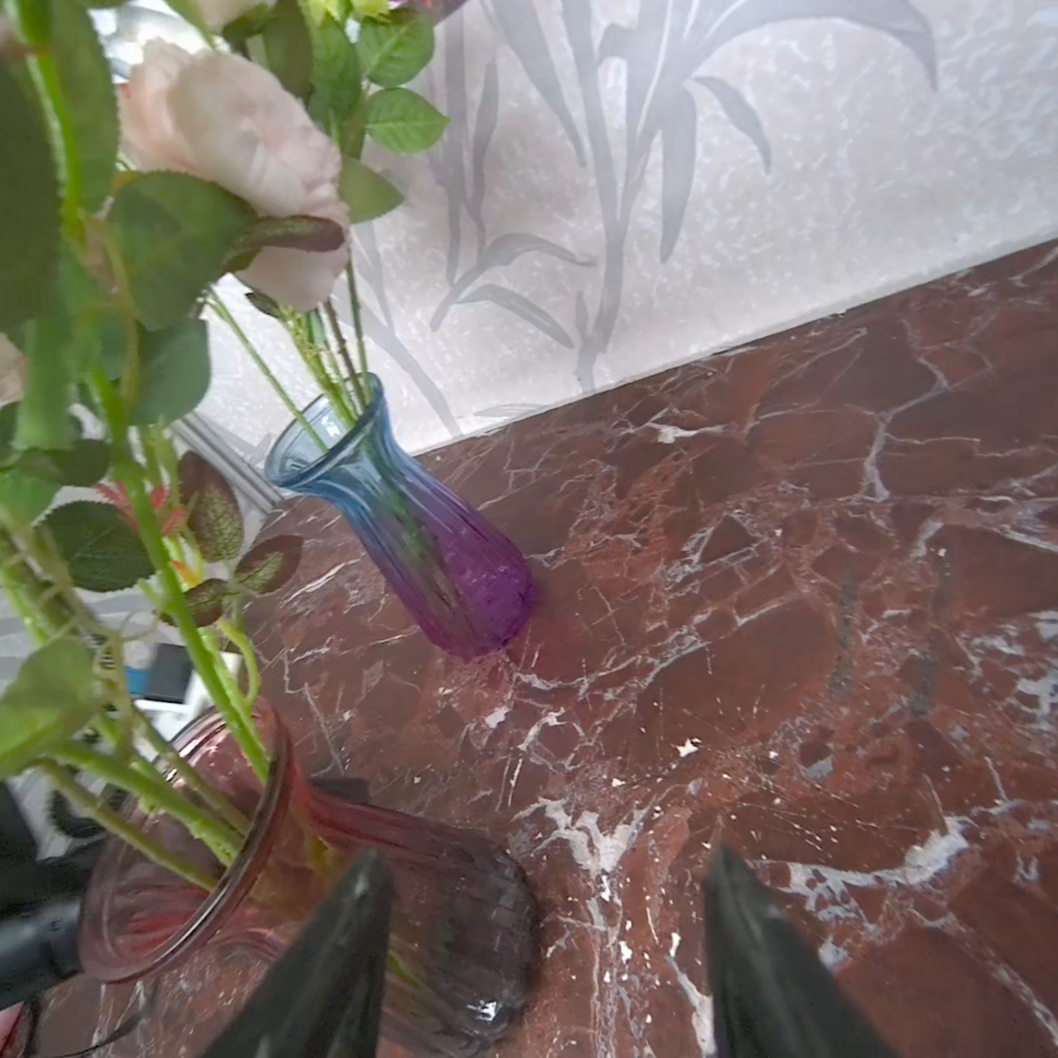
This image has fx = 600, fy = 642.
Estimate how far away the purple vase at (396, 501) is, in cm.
46.0
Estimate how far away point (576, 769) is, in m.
0.41
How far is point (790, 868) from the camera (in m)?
0.31
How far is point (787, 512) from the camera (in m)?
0.45
